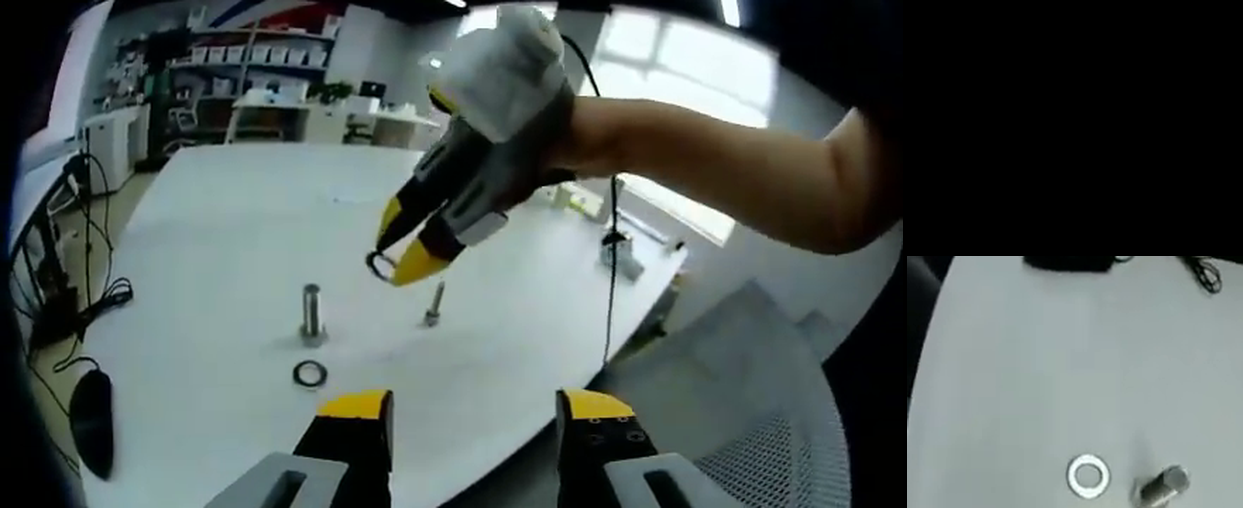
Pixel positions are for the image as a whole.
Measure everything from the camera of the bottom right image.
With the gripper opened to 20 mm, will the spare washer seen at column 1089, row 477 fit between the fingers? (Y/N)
N
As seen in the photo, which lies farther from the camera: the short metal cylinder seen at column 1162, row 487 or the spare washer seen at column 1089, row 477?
the spare washer
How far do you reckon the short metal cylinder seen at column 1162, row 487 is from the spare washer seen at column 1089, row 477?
76 mm
